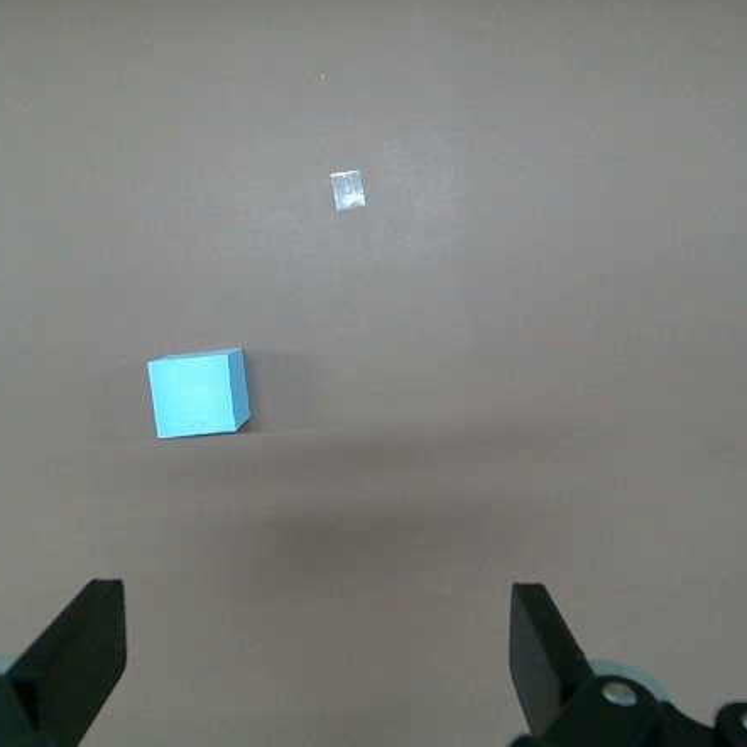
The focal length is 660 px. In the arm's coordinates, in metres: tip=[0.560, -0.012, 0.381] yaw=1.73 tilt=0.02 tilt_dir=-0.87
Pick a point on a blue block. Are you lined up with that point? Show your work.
Blue block: pixel (196, 387)
Going straight down, the gripper lands at: (358, 376)
Offset right in the picture ≈ -0.120 m
Offset up in the picture ≈ 0.002 m
Picture right, in the arm's axes = (cos(yaw), sin(yaw)) = (cos(1.73), sin(1.73)) = (-0.159, 0.987)
Picture up, in the arm's axes = (-sin(yaw), cos(yaw)) = (-0.987, -0.159)
Move = offset right × picture right + offset up × picture up = -0.120 × (-0.159, 0.987) + 0.002 × (-0.987, -0.159) = (0.017, -0.119) m
Target = tip + move = (0.560, -0.012) + (0.017, -0.119) = (0.577, -0.131) m
Distance to move = √(0.017² + (-0.119)²) = 0.120 m
Lined up (within 0.02 m)? 0.120 ≥ 0.02, so no
